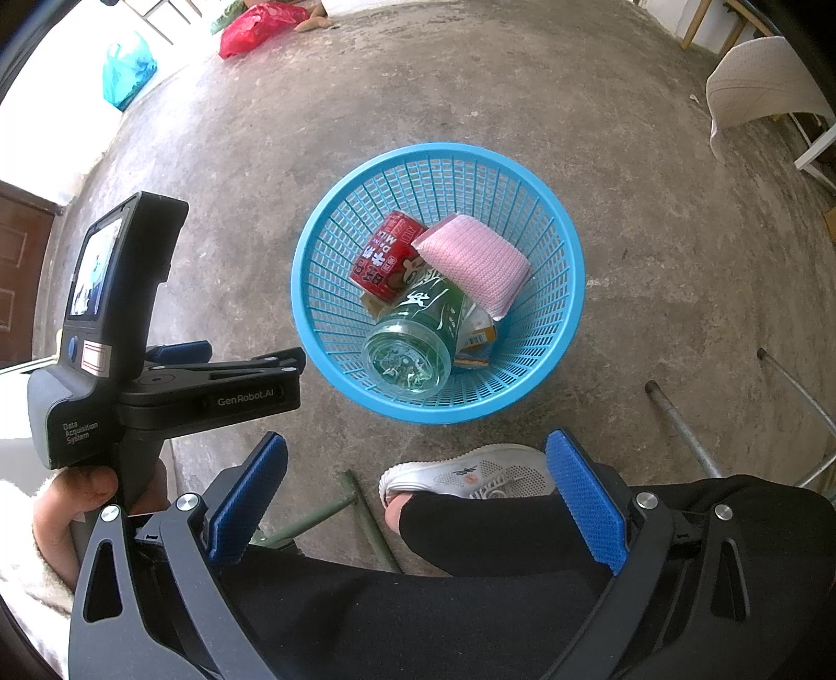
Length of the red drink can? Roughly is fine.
I'd guess 3 inches.
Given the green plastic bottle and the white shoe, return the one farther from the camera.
That's the white shoe.
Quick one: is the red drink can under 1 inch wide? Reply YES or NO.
NO
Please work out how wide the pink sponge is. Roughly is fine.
I'd put it at 4 inches.
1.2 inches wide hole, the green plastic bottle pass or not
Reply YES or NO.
NO
